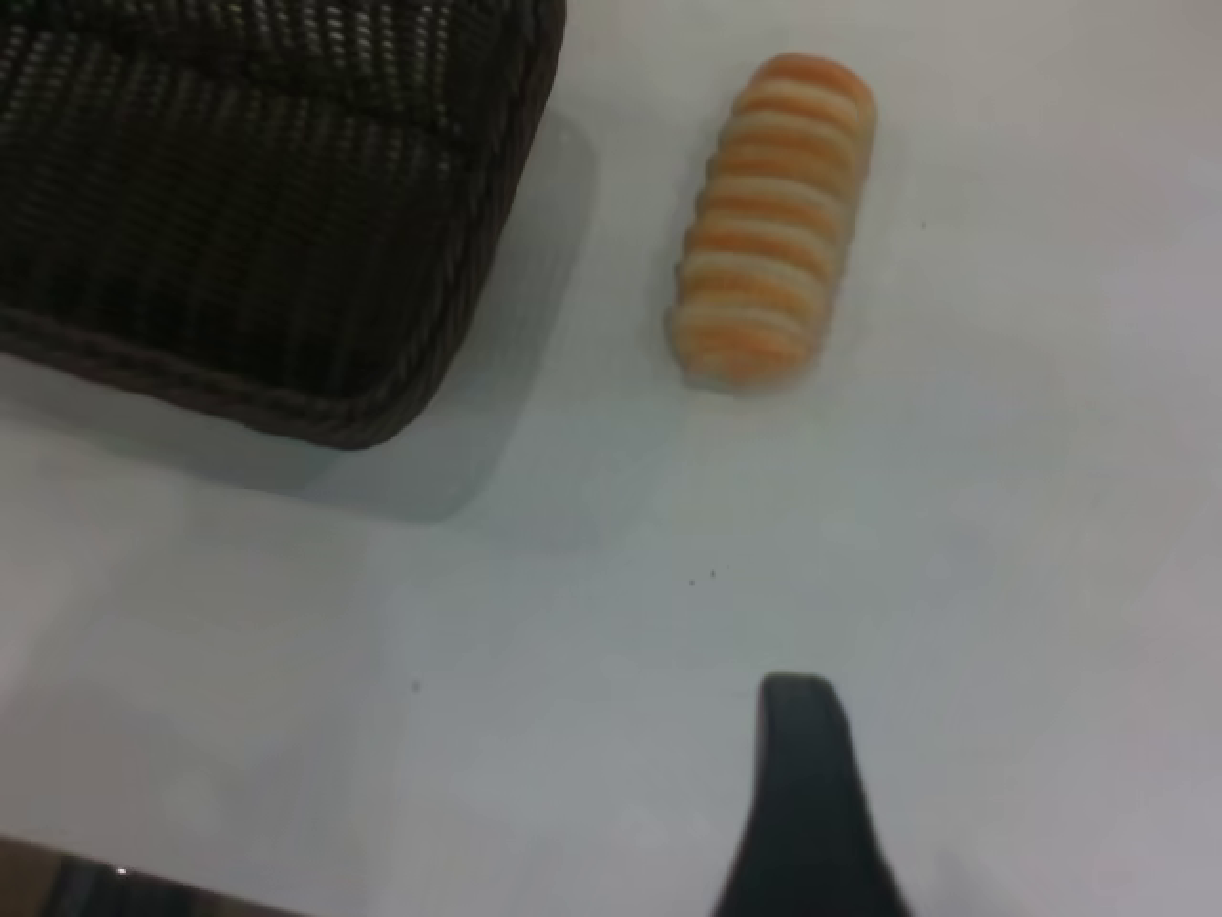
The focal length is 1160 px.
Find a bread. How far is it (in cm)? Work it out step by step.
Position in the image: (774, 220)
Edges: (731, 386), (813, 58)
Size in pixels = √((813 − 731)² + (386 − 58)²) = 338 px
Physical size ≈ 13.9 cm
Depth = focal length × physical size ÷ size in pixels = 1160 × 13.9 ÷ 338 = 47.7 cm
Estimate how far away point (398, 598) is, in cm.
44.9
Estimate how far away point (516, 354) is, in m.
0.482
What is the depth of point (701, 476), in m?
0.458
